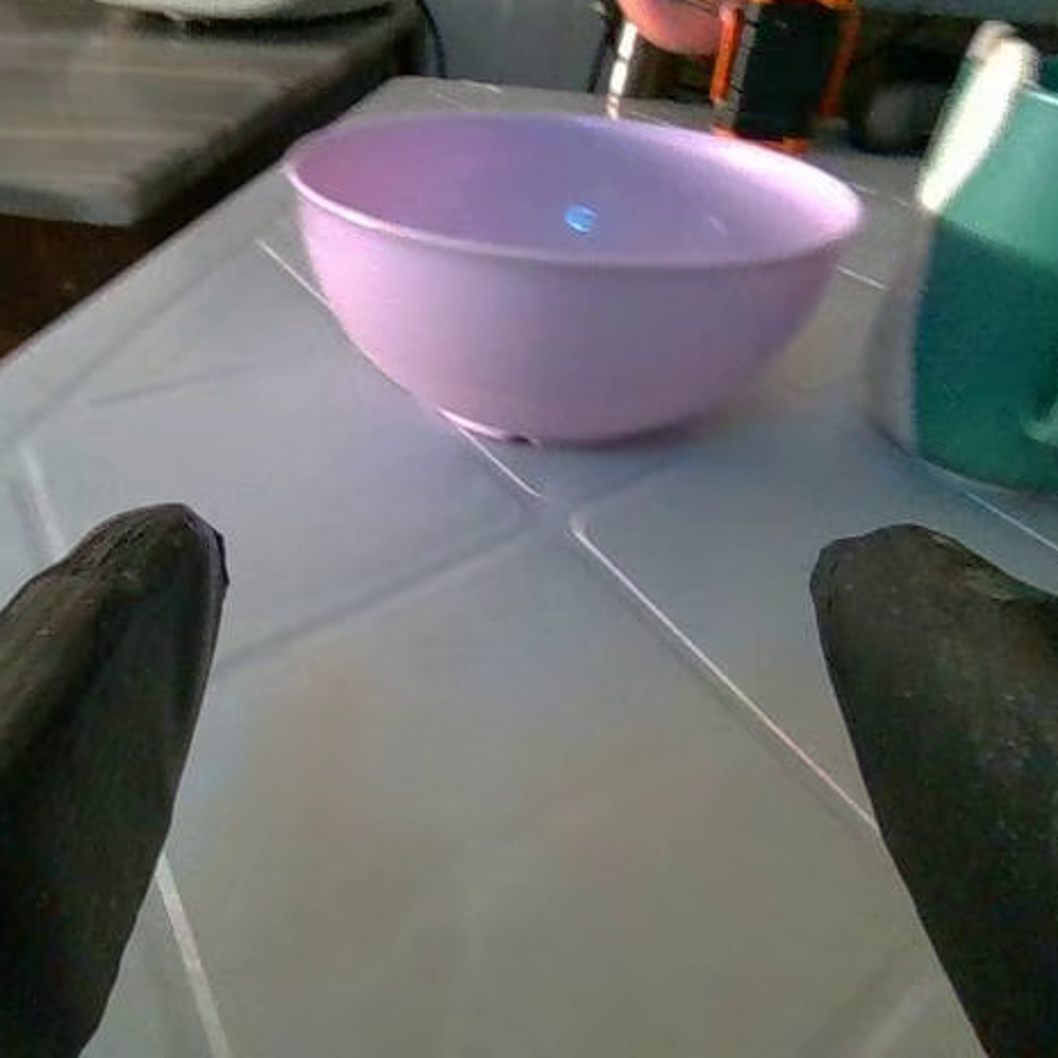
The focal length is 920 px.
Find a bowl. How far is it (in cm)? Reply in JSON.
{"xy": [563, 278], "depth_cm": 19.0}
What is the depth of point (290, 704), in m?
0.162
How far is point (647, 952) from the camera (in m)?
0.126
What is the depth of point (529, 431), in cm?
23.7
